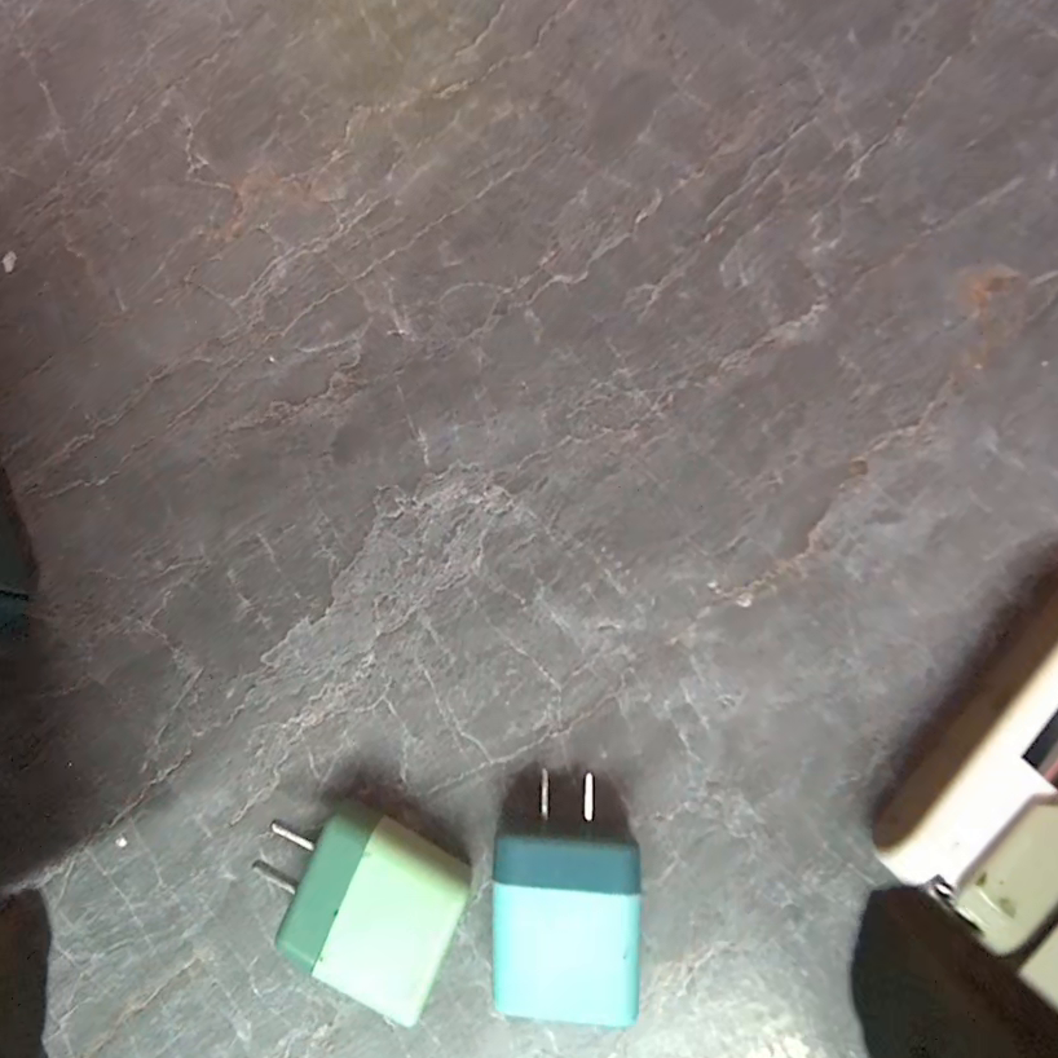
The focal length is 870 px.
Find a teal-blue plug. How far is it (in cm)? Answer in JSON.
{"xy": [569, 872], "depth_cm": 24.2}
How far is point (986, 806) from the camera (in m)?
0.233
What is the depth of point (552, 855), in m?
0.243
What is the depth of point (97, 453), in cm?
31.2
